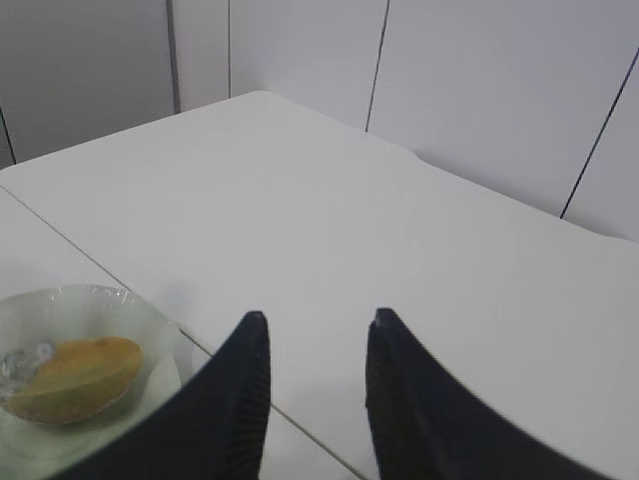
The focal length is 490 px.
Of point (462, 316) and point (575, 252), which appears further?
point (575, 252)

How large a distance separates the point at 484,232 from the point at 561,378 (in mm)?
270

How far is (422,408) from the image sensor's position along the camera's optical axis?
76 mm

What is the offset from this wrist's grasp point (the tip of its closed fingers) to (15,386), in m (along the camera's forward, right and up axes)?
(0.276, -0.245, -0.108)

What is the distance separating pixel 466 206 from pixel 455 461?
796mm

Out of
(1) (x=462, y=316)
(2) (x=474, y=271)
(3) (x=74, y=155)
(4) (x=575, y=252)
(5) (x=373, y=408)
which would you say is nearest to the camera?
(5) (x=373, y=408)

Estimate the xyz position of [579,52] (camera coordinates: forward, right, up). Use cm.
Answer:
(72.1, 37.7, 24.5)

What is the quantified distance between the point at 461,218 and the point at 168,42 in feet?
2.98

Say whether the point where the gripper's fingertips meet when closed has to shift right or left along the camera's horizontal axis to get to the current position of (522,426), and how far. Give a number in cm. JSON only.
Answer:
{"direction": "right", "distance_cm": 20.0}

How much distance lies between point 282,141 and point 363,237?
318 millimetres

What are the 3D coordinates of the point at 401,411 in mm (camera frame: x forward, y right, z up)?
(83, 14, -32)

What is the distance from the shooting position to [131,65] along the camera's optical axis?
1.24 m

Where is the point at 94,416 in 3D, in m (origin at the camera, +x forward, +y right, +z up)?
(0.441, -0.203, -0.175)

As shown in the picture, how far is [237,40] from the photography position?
3.729 feet

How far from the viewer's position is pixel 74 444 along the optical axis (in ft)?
1.38

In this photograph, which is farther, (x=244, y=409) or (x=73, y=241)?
(x=73, y=241)

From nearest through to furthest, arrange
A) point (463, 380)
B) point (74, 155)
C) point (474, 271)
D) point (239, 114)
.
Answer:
point (463, 380)
point (474, 271)
point (74, 155)
point (239, 114)

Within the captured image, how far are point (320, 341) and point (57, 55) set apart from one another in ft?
3.21

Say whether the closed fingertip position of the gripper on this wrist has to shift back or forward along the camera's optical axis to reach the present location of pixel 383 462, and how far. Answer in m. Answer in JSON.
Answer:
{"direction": "back", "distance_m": 0.019}

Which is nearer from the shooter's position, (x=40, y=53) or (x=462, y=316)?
(x=462, y=316)

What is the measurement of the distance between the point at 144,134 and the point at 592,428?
812 mm

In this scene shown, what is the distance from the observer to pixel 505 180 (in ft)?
2.86

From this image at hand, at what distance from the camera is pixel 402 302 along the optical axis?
61.6cm

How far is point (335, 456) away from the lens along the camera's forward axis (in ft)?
1.45

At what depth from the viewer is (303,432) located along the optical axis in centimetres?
45.8

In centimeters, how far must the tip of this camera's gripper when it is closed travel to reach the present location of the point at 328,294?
49.7

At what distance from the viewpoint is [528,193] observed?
0.86 meters
